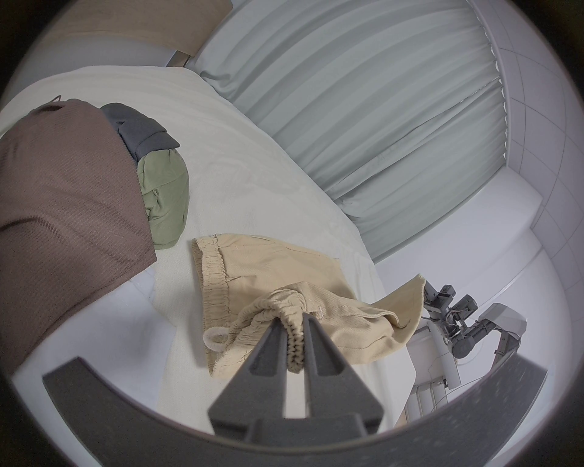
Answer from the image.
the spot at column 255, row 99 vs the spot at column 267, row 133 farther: the spot at column 267, row 133
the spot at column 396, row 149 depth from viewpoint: 101.2 centimeters
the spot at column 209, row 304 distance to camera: 15.1 centimeters
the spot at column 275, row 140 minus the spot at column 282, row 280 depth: 76.7 centimeters
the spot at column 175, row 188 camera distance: 17.0 centimeters
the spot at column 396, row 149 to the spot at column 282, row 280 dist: 136.1 centimeters
